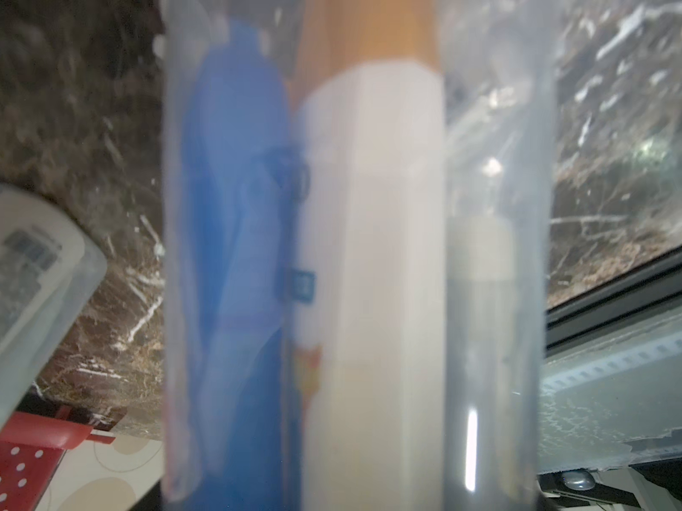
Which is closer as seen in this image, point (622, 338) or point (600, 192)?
point (600, 192)

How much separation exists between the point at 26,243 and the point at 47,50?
0.257ft

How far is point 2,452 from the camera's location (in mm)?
296

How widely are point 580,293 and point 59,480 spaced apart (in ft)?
2.256

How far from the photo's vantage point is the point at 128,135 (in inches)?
4.72

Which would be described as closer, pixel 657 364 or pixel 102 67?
pixel 102 67

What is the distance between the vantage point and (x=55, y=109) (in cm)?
11.3

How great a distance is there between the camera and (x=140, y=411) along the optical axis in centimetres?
36.1

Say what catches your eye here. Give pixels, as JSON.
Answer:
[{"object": "blue toothbrush", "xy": [238, 221]}]

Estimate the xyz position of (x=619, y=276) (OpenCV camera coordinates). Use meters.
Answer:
(0.174, 0.012, 0.178)

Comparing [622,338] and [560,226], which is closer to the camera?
[560,226]

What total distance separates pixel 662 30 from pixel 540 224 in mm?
79

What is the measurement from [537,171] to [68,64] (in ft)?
0.630

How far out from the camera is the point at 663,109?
4.32 inches

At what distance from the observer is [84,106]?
11.2 cm

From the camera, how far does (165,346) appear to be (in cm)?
24.3

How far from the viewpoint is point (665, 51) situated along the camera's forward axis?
0.097 metres

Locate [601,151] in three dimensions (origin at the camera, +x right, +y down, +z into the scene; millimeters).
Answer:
(111, -42, 121)
